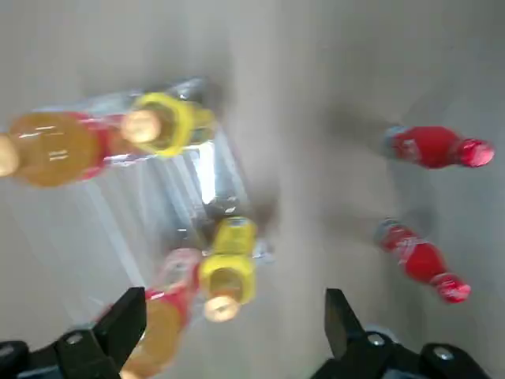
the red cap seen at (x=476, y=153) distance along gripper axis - 157 mm.
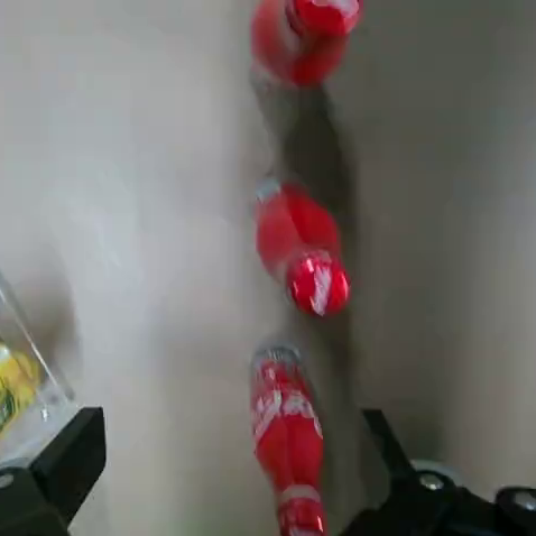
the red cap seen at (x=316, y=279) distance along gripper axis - 47 mm.
